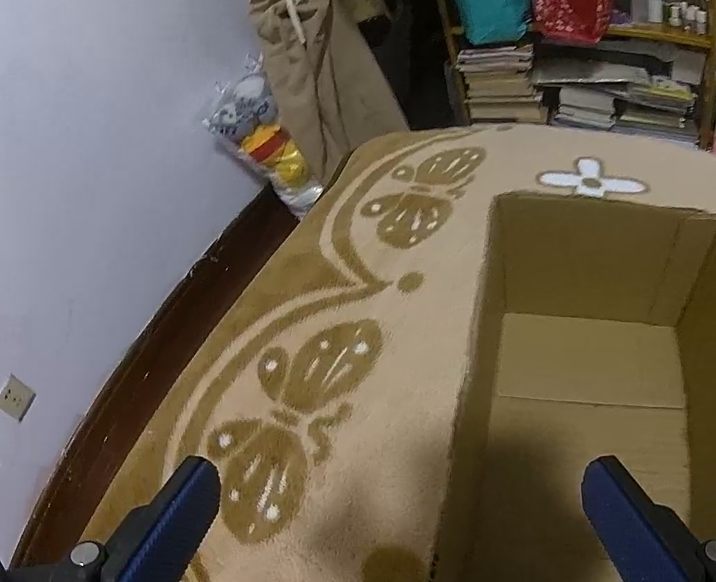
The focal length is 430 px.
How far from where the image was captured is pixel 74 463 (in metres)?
0.892

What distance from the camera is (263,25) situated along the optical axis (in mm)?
920

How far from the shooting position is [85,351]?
938 millimetres

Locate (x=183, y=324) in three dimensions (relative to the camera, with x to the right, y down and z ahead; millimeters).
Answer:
(-499, 85, 1158)

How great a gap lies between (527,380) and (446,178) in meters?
0.284

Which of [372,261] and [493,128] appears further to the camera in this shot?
[493,128]

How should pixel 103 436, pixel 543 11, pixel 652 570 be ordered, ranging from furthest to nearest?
1. pixel 103 436
2. pixel 543 11
3. pixel 652 570

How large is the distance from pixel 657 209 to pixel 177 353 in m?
1.190

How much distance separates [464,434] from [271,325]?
0.271 meters

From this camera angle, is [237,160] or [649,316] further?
[237,160]

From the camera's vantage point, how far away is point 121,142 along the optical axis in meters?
0.917

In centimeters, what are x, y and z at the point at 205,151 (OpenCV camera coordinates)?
(-43.3, -39.5, 112.0)

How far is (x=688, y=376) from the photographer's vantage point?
0.713 feet

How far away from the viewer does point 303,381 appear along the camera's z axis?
1.124 feet

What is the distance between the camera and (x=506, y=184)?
422 millimetres

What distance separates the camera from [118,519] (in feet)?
1.003

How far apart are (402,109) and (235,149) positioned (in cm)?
47.1
